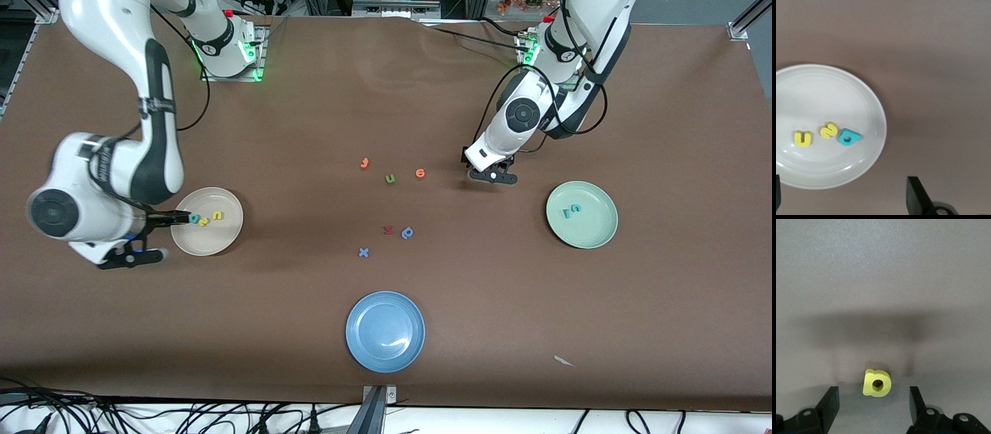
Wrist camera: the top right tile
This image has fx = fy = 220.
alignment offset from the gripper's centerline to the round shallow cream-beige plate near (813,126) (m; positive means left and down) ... [0.055, -0.006]
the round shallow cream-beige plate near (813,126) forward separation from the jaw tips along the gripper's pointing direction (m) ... 0.157
